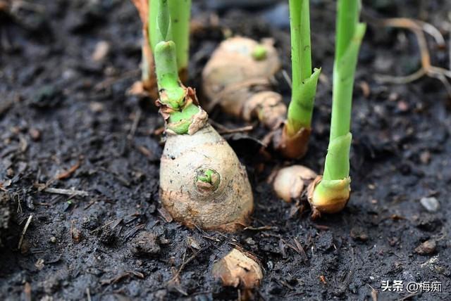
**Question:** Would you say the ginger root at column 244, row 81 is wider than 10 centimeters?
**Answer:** no

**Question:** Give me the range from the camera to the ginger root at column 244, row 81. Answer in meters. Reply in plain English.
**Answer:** The ginger root at column 244, row 81 lies at roughly 0.476 meters from the camera.

